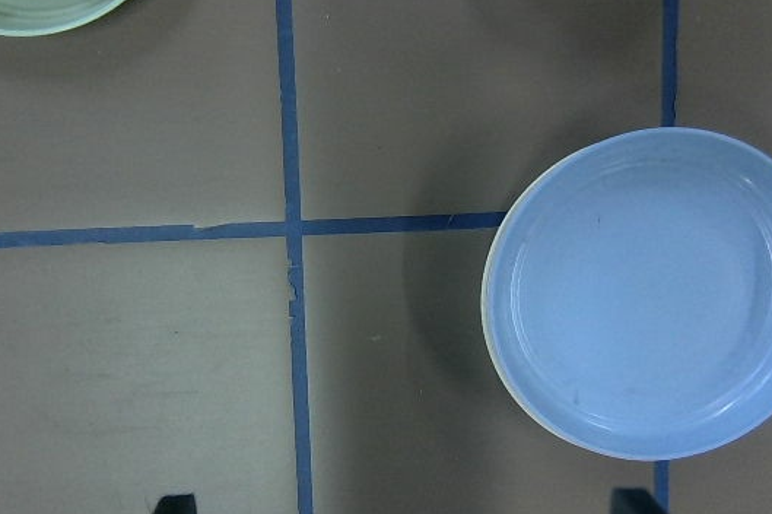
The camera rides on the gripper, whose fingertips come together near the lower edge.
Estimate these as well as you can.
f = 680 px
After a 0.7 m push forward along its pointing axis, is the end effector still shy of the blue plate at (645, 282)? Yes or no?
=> no
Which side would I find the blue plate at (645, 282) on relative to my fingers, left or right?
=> right
